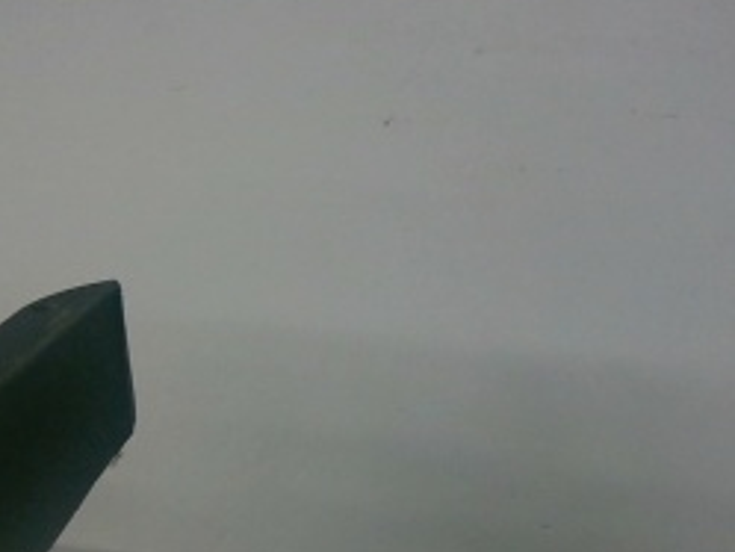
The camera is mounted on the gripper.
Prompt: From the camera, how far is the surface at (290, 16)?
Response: Roughly 28.2 centimetres.

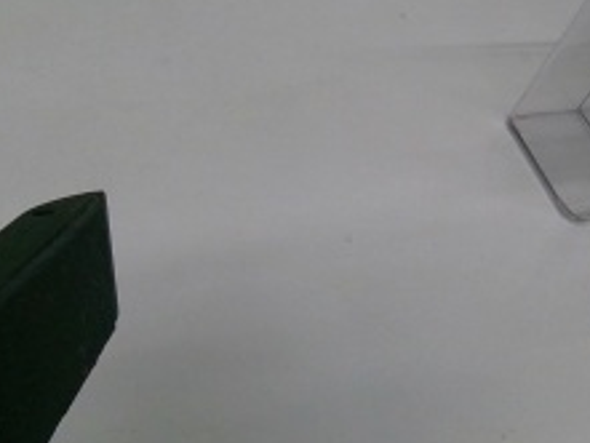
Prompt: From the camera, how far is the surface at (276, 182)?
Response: Roughly 21.0 centimetres.

